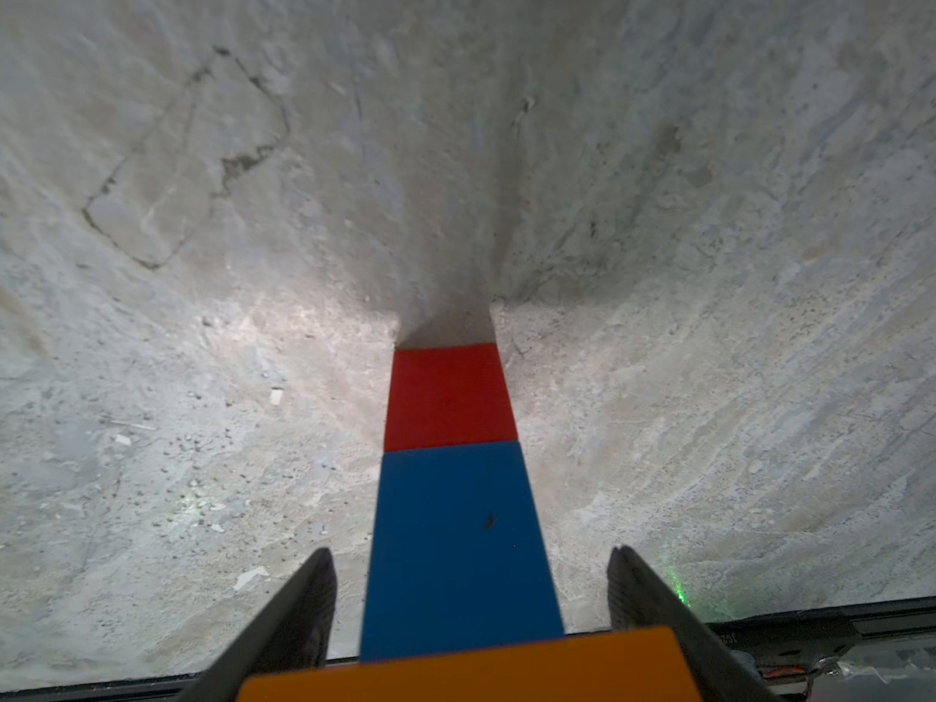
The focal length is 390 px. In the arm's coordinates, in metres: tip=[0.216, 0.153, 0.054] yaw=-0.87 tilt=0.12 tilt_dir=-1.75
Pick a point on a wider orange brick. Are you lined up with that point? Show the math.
Wider orange brick: pixel (471, 668)
Going straight down, the gripper lands at: (457, 418)
Offset right in the picture ≈ -0.002 m
Offset up in the picture ≈ 0.028 m (as if seen from straight overhead; perspective puts the point's pixel below the landing spot)
Picture right, in the arm's axes = (cos(yaw), sin(yaw)) = (cos(-0.87), sin(-0.87)) = (0.645, -0.764)
Picture up, in the arm's axes = (-sin(yaw), cos(yaw)) = (0.764, 0.645)
Move = offset right * picture right + offset up * picture up = -0.002 * (0.645, -0.764) + 0.028 * (0.764, 0.645) = (0.020, 0.020) m
New position = tip + move = (0.216, 0.153) + (0.020, 0.020) = (0.236, 0.173) m
Distance to move = sqrt(0.020^2 + 0.020^2) = 0.028 m
Lined up (within 0.02 m)? 0.028 >= 0.02, so no
